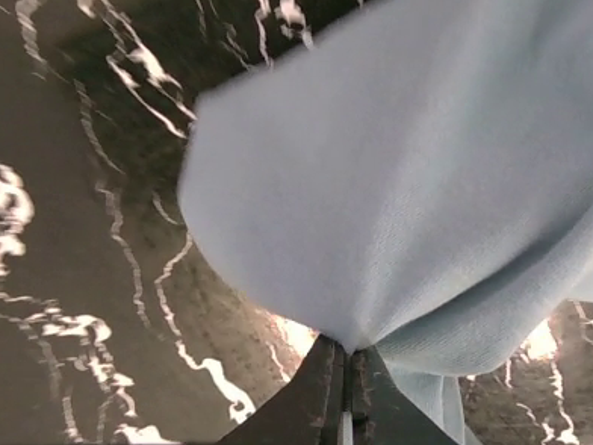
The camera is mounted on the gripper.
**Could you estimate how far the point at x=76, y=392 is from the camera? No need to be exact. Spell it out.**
thirty-one centimetres

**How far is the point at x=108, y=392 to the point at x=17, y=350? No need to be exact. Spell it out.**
five centimetres

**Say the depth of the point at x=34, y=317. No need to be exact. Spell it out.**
thirty centimetres

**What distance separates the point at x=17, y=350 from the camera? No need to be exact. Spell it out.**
thirty-one centimetres

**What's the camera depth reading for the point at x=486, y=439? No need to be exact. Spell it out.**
thirty-one centimetres

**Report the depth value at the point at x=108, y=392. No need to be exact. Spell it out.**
thirty-one centimetres

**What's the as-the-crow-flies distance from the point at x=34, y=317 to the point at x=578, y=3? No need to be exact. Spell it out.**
twenty-eight centimetres

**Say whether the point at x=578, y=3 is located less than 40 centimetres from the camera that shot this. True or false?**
true

